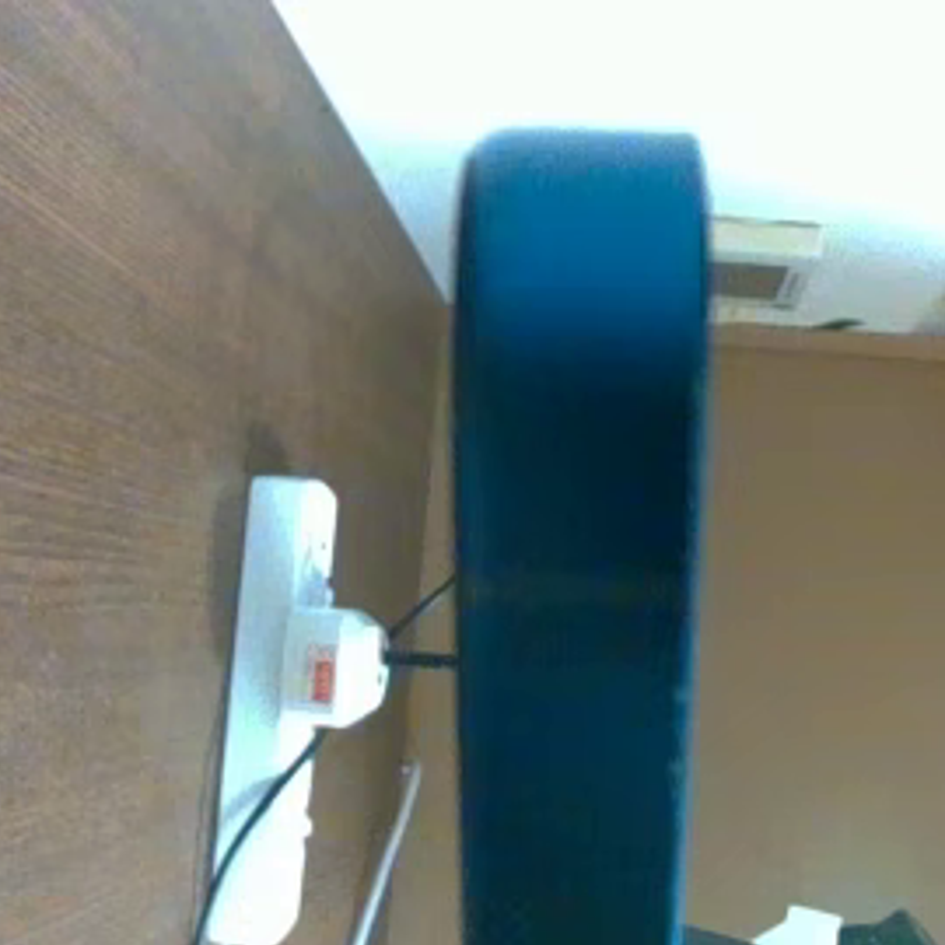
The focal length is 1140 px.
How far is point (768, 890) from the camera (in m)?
0.874
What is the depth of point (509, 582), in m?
0.051
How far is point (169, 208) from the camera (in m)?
0.385
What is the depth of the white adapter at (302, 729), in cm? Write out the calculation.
Real size ≈ 20.7 cm
Opposite edges: (281, 940), (328, 488)
Size in the image = √((328 - 281)² + (940 - 488)²) = 454 px
Distance = focal length · real size / size in the image = 1140 · 20.7 / 454 = 52.0 cm
